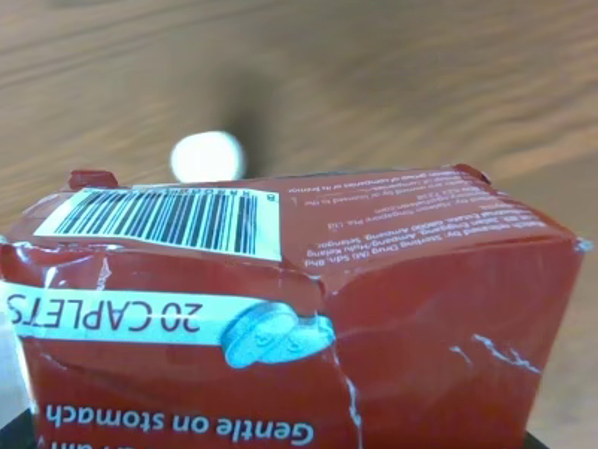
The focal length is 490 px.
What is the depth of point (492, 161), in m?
0.363
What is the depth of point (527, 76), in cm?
36.7
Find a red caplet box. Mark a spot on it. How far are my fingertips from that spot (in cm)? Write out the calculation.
Where the fingertips would meet: at (267, 401), depth ~ 9.5 cm
Red caplet box: at (288, 328), depth ~ 5.7 cm
Ahead = object depth - fingertip depth = 5.7 - 9.5 = -3.8 cm
Right of the fingertips ~ 0.3 cm
Down from the fingertips ~ -2.2 cm
Straight-line distance = sqrt(ahead**2 + right**2 + down**2) = sqrt((-3.8)**2 + 0.3**2 + (-2.2)**2) = 4.4 cm
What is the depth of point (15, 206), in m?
0.391
